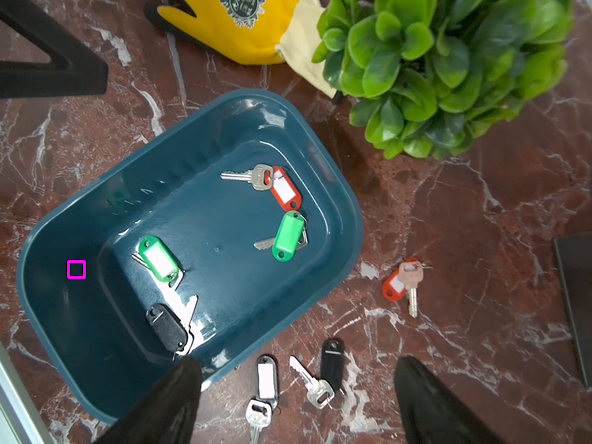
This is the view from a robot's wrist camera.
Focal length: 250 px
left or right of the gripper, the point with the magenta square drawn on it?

I'm going with left.

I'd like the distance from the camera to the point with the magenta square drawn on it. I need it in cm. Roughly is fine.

It's about 22 cm away.

